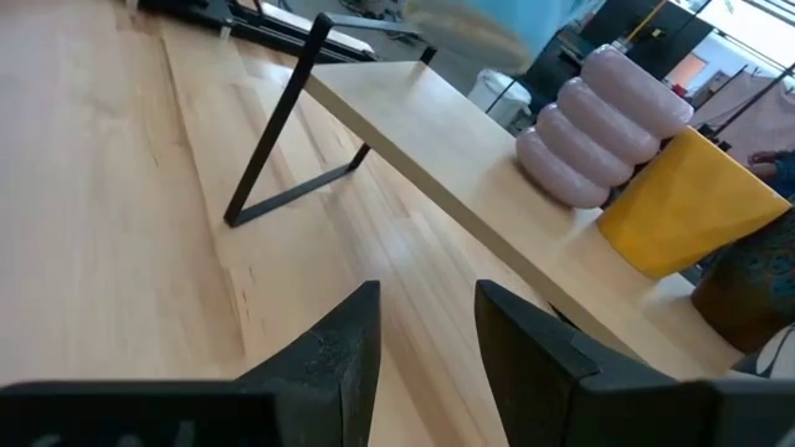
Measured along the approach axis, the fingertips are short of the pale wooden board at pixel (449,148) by 190 millimeters.
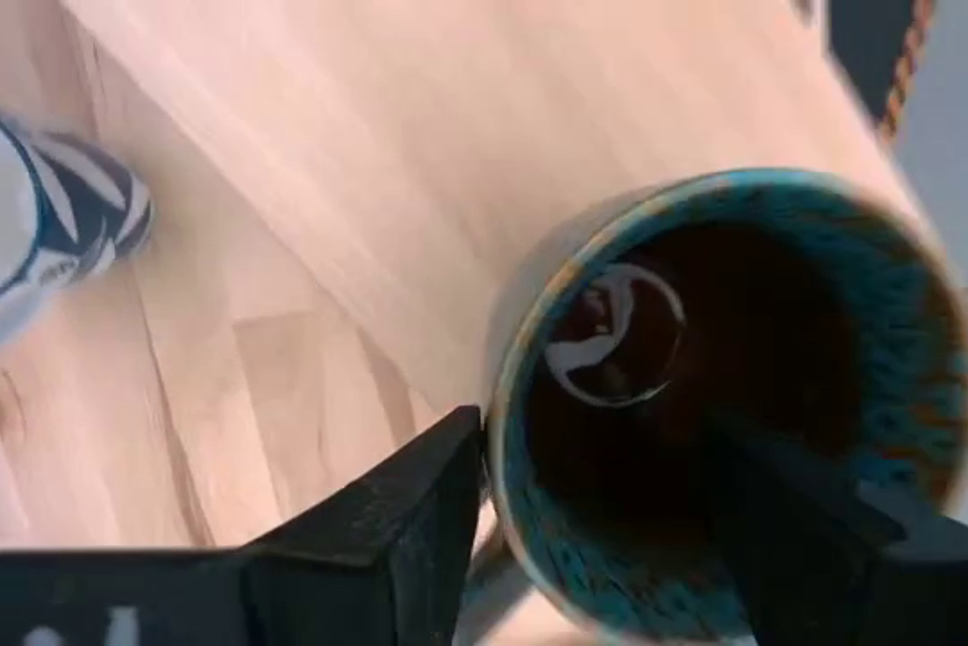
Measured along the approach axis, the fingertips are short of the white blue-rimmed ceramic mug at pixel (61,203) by 136 millimeters.
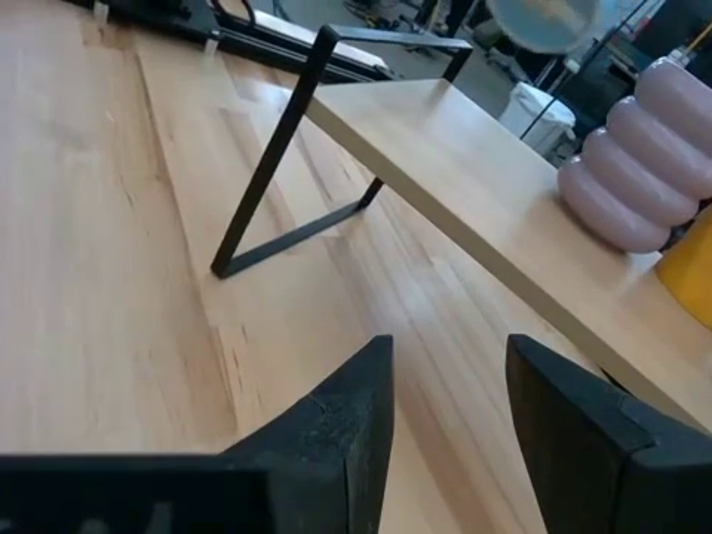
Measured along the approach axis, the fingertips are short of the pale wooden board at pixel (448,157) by 198 millimeters.
